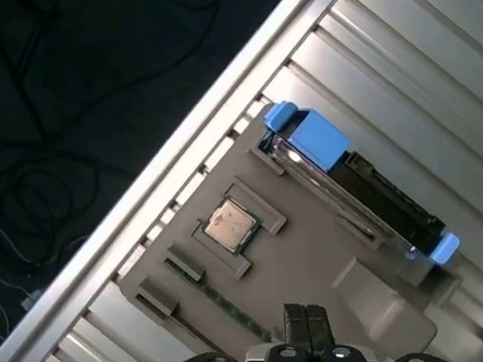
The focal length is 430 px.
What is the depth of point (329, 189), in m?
0.23
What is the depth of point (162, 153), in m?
0.37
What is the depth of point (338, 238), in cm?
36.6
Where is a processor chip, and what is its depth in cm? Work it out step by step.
Location: (230, 226)
Edges: (213, 212), (248, 238)
Size in pixels = sqrt((248 - 213)^2 + (238 - 212)^2) = 44 px
Real size: about 3.6 cm
Depth = focal length * real size / size in pixels = 430 * 3.6 / 44 = 35.2 cm
